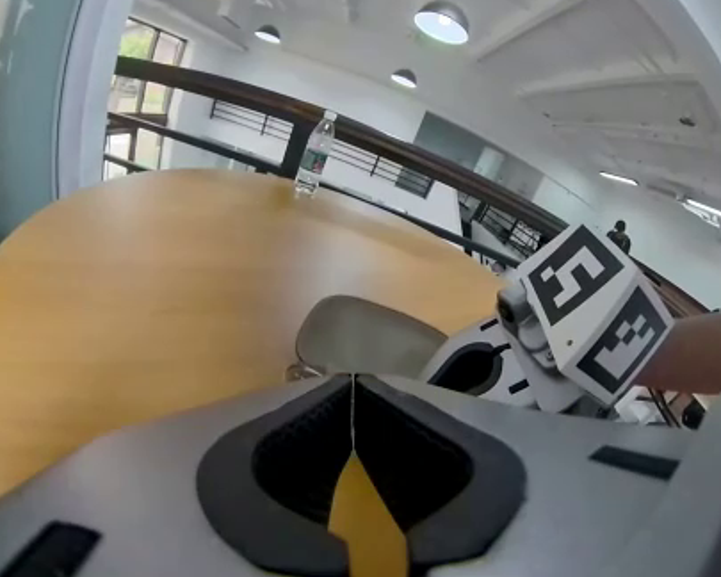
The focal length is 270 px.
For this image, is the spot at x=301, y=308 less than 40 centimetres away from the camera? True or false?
True.
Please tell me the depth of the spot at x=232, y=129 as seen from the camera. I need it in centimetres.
Roughly 498.5 centimetres from the viewpoint.
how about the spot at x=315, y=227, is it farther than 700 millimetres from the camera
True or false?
False.
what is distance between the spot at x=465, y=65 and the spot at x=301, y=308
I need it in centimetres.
About 649.9 centimetres, straight-line.
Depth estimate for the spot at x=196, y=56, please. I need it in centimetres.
Somewhere near 363.3 centimetres.
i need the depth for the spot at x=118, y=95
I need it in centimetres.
About 279.6 centimetres from the camera.
